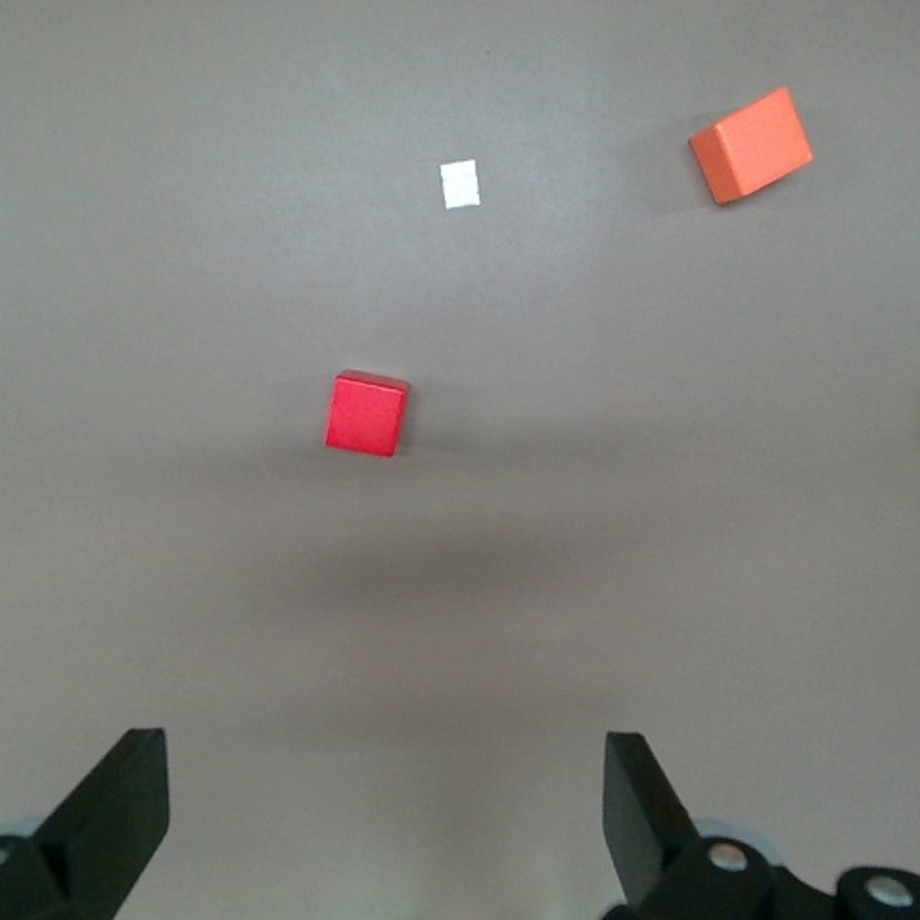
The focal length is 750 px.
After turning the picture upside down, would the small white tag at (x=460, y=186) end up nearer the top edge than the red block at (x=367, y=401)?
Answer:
no
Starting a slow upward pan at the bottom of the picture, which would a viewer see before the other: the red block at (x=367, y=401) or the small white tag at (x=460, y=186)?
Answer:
the red block
